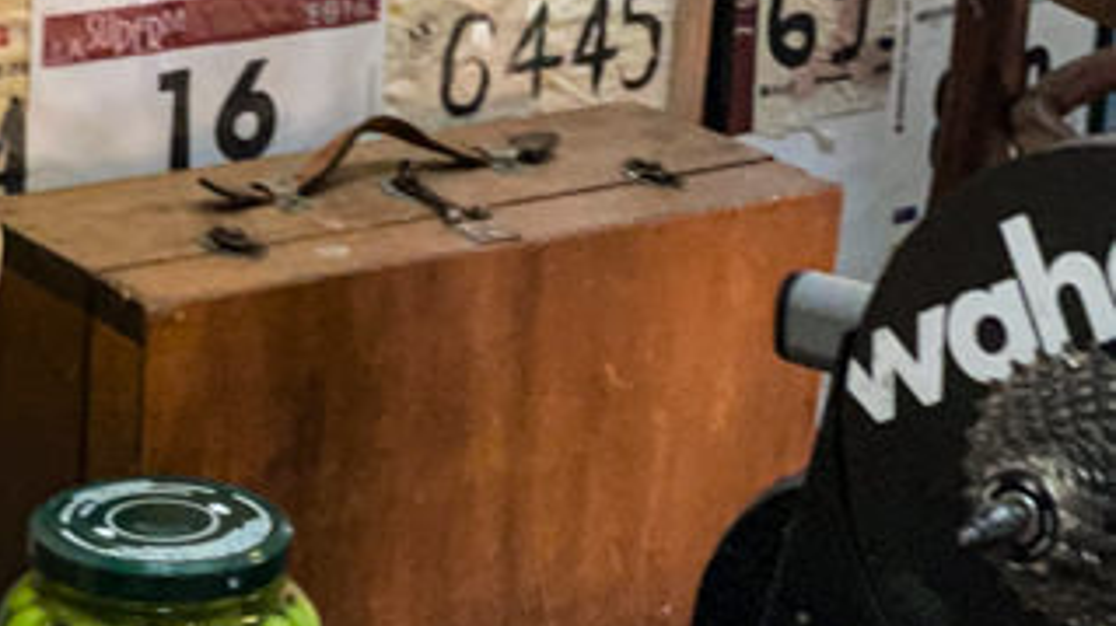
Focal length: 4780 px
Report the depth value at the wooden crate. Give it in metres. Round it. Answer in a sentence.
That's 2.3 m.
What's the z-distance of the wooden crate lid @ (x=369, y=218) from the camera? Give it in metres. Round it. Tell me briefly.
About 2.3 m.
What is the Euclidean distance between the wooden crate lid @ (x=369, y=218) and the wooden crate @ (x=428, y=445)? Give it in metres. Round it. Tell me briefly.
0.1 m or so.
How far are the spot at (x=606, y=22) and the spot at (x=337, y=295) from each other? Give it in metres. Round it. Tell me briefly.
Around 0.4 m.
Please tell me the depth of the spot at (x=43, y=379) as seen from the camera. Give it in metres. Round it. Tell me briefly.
Somewhere near 2.3 m.
